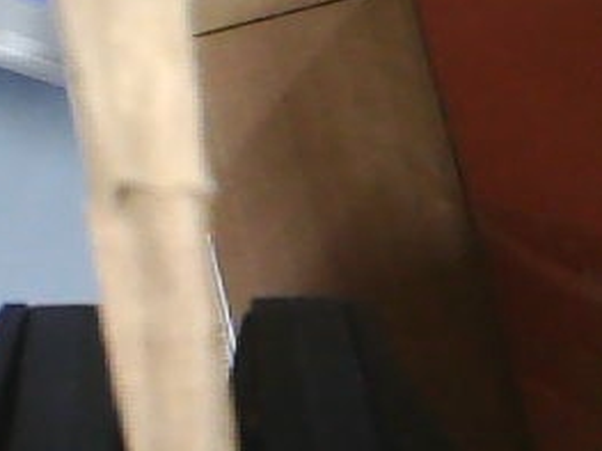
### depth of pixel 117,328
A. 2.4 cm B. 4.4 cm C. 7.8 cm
C. 7.8 cm

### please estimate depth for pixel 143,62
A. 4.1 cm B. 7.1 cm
B. 7.1 cm

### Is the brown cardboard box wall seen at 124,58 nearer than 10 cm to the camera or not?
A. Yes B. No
A. Yes

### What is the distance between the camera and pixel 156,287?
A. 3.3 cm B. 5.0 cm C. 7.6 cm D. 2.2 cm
C. 7.6 cm

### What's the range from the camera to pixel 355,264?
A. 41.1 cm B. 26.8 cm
B. 26.8 cm

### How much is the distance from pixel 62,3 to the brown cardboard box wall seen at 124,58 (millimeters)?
6 mm.

